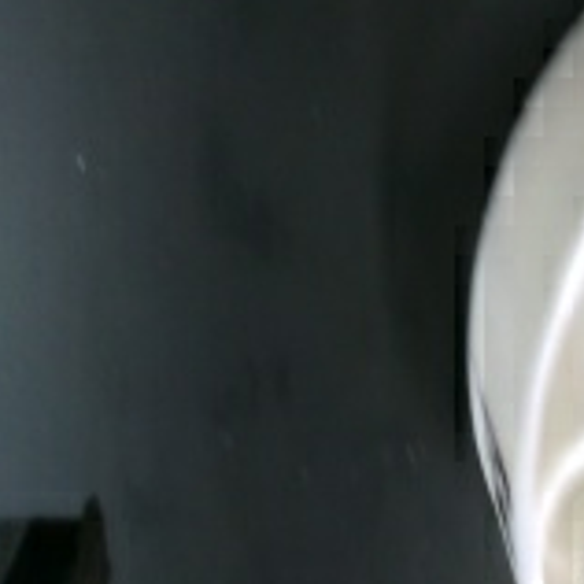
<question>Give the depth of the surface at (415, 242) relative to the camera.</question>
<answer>Approximately 13 centimetres.</answer>
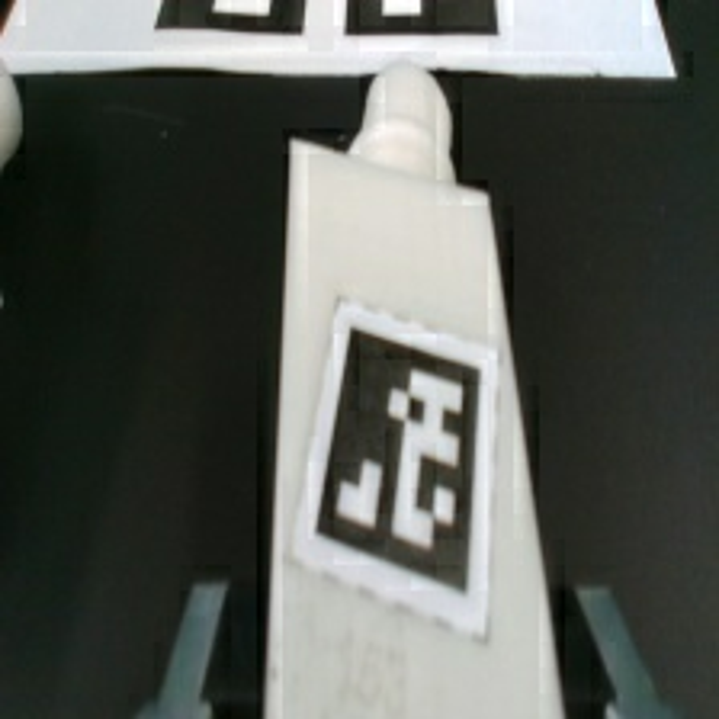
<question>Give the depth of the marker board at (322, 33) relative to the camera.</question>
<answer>Approximately 16 centimetres.</answer>
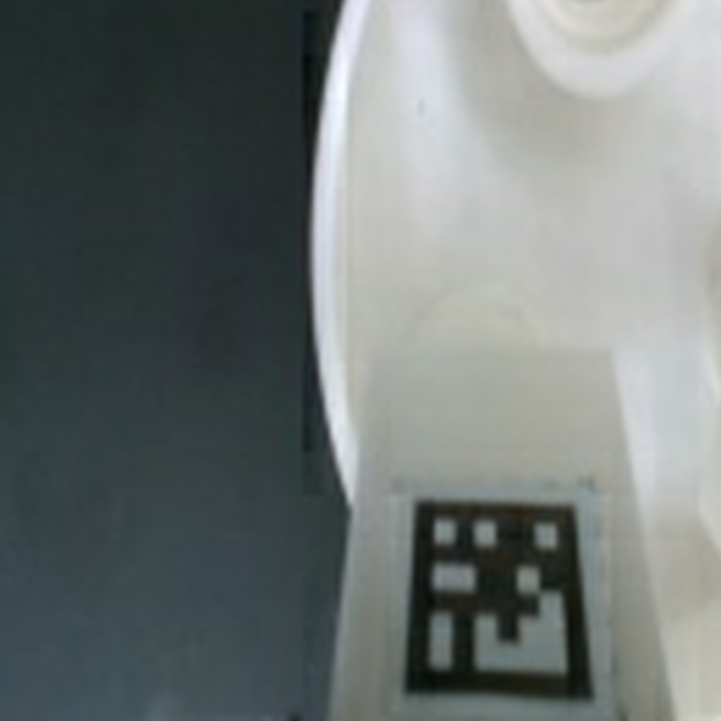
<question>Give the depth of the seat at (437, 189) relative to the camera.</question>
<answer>Approximately 16 centimetres.</answer>
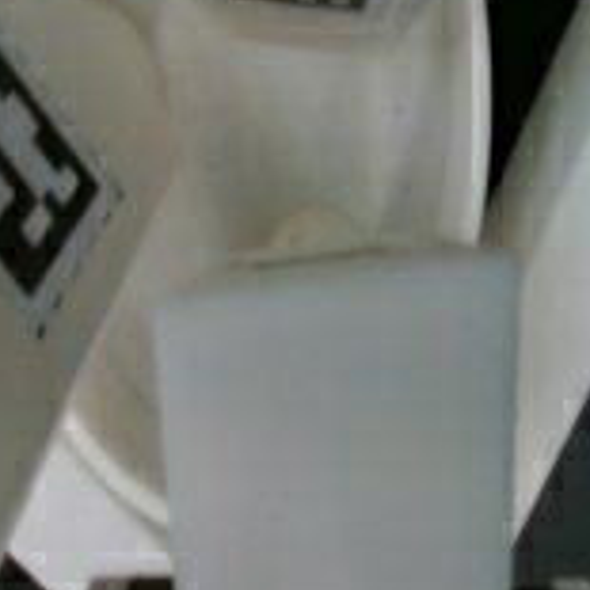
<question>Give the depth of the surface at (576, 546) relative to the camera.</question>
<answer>Approximately 16 centimetres.</answer>
